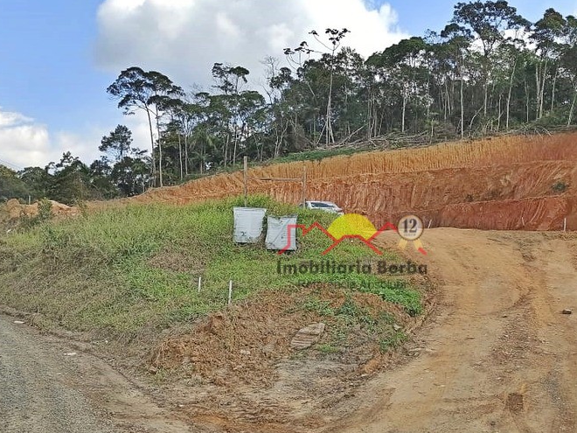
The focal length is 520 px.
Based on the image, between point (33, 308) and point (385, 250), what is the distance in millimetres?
9099

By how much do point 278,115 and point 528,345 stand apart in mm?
52320

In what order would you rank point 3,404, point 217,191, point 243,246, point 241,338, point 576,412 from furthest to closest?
point 217,191 > point 243,246 > point 241,338 > point 3,404 > point 576,412

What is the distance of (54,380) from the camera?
26.9ft

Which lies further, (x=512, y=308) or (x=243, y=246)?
(x=243, y=246)

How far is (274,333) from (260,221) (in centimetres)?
579

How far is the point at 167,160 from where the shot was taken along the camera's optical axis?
64.4m

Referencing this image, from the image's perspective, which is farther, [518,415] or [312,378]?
[312,378]

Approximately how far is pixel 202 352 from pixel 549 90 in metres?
49.4

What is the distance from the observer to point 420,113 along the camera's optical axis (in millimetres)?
53808

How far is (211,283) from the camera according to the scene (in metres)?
11.7

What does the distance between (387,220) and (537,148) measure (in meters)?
11.4

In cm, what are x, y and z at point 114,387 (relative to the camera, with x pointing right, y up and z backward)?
(-251, -251, -791)

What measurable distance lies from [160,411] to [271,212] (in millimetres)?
10692

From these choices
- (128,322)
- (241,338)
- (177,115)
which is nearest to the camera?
(241,338)

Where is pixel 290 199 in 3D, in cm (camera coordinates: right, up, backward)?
(23, 111, -3597)

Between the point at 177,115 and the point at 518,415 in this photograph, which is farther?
the point at 177,115

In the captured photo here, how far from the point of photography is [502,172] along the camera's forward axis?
3075 cm

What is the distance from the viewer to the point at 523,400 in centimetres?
608

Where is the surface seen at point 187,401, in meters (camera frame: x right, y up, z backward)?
(-1.34, -2.49, -7.11)

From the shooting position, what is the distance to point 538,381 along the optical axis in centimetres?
660

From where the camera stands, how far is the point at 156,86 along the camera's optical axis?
5513 centimetres

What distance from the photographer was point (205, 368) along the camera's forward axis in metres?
8.03
